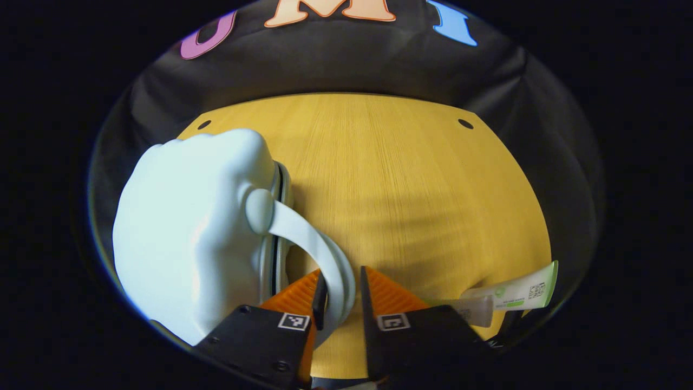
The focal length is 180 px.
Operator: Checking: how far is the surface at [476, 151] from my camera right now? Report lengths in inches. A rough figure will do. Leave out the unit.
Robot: 13
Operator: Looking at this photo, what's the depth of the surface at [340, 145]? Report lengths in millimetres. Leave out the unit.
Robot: 315
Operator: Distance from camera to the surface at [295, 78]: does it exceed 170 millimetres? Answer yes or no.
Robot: yes
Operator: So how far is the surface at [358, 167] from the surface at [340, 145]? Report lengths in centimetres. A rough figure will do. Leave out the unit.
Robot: 7
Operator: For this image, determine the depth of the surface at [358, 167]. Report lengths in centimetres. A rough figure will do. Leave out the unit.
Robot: 29
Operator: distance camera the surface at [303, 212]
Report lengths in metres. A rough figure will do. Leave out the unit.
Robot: 0.24
